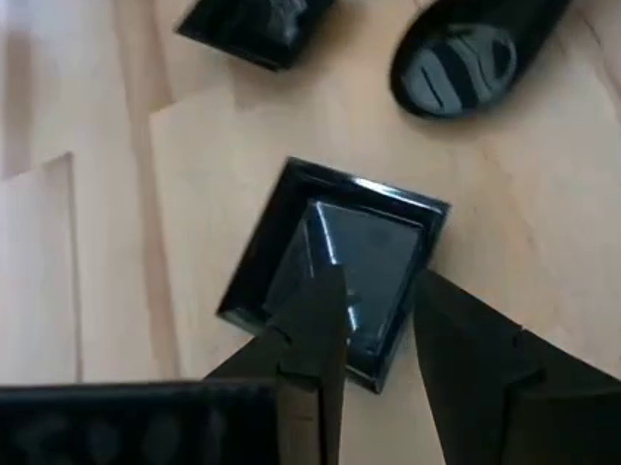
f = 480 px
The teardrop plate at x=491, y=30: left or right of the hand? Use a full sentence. With respect to the fingers, the teardrop plate at x=491, y=30 is located on the right.
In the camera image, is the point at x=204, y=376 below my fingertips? Yes.
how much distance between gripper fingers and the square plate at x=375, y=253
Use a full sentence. Distance from the claw tips to the square plate at x=375, y=253 is estimated at 5.7 centimetres.
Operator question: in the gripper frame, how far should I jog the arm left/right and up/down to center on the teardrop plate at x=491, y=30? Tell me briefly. Move 4.5 centimetres right and 5.7 centimetres up.
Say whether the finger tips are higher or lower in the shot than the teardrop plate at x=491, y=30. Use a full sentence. The finger tips are lower in the shot.
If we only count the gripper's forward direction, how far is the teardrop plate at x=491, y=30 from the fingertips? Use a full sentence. Moving straight along its axis, the tool tip reaches the level of the teardrop plate at x=491, y=30 after 8.9 centimetres.
